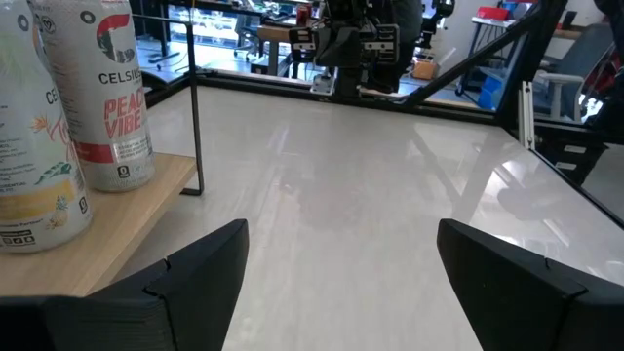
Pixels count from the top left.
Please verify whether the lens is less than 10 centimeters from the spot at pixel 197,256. Yes
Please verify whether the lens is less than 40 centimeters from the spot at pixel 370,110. No
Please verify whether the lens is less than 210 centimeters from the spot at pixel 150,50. No
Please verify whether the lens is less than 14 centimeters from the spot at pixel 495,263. Yes
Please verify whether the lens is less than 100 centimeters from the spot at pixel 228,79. Yes
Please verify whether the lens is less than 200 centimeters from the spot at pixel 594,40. No
